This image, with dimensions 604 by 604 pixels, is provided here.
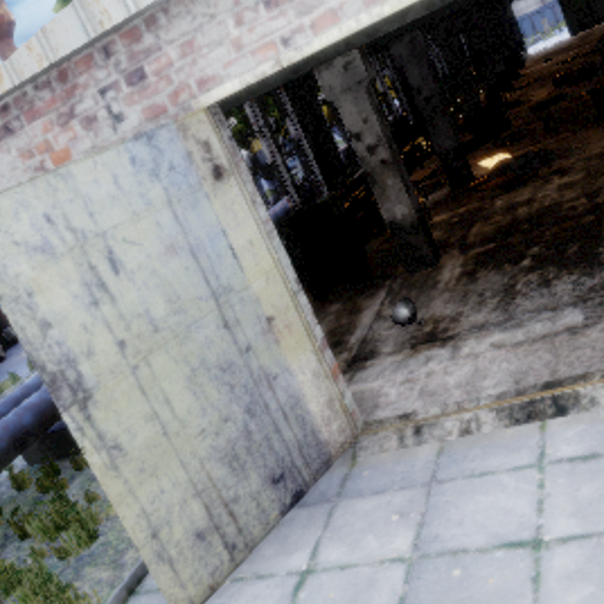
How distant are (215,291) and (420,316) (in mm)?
4709

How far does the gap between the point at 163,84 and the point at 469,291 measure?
5.72 m

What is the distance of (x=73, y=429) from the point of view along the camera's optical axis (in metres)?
5.62

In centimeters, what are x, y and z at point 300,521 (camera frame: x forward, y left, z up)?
(708, 2, -214)

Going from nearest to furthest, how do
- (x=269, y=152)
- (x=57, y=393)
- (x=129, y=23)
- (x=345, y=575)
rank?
(x=57, y=393) < (x=345, y=575) < (x=129, y=23) < (x=269, y=152)

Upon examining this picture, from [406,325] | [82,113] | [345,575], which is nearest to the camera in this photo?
[345,575]

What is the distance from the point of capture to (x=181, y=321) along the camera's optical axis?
6481mm

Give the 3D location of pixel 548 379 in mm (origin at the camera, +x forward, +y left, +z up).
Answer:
(7418, -2486, -781)

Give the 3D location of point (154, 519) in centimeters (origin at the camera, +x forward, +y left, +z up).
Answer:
(602, 125, -182)

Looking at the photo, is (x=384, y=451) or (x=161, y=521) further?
(x=384, y=451)

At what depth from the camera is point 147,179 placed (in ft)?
21.1

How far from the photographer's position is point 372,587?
575 cm

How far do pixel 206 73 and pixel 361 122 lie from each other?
18.5ft

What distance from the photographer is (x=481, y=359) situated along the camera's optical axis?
27.9ft

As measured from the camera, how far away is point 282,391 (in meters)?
7.24

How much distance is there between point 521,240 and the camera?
12091mm

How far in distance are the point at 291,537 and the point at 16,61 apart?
216 inches

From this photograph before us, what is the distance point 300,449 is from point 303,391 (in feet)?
1.94

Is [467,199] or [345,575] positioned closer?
[345,575]

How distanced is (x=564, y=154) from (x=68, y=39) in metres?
12.7

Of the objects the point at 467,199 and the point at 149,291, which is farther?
the point at 467,199

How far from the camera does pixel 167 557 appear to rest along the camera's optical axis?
6.07m

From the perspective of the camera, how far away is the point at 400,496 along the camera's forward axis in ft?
22.2
